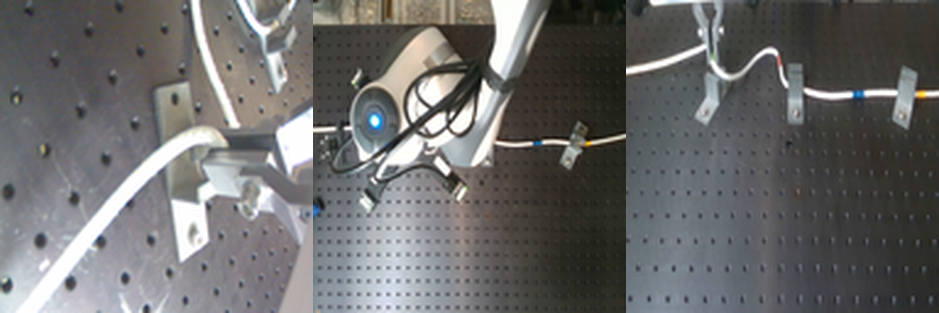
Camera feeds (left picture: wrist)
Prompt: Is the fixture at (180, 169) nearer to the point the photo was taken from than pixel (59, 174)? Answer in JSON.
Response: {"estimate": false}

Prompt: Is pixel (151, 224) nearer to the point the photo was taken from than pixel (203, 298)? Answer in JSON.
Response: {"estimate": true}

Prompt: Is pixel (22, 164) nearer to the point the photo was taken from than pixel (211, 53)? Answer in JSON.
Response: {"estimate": true}

